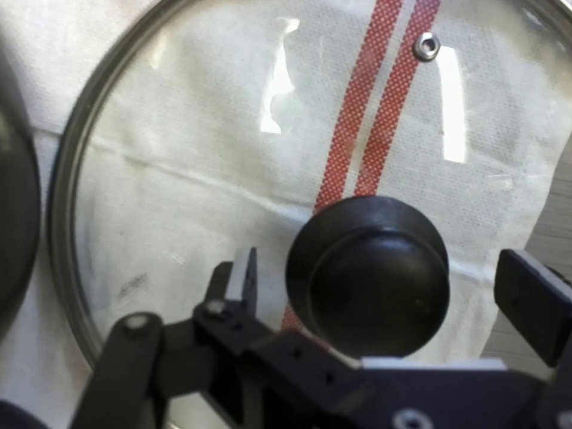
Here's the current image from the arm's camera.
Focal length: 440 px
Query: In the actual world, the black knob at (x=377, y=286) is how far from pixel (x=330, y=162), in metres? Format: JSON
Result: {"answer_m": 0.067}
Query: In the actual world, the lid at (x=279, y=167) is how far from pixel (x=233, y=282), in metres? Format: JSON
Result: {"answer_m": 0.072}
Query: In the actual world, pixel (x=481, y=174) is how far from pixel (x=305, y=29), in metres? Format: JSON
Result: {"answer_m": 0.098}
Query: In the actual world, pixel (x=456, y=293) is how far from pixel (x=249, y=345), in metres? Format: JSON
Result: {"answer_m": 0.139}
Query: Which one's nearer, the lid at (x=279, y=167) or the black knob at (x=377, y=286)? Format: JSON
Result: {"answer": "black knob"}
Query: Depth of pixel (x=330, y=162) minus depth of pixel (x=249, y=345), in metres? Format: JSON
Result: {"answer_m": 0.093}
Query: Estimate depth: pixel (x=481, y=174). Measure in metres. Format: JSON
Result: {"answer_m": 0.190}
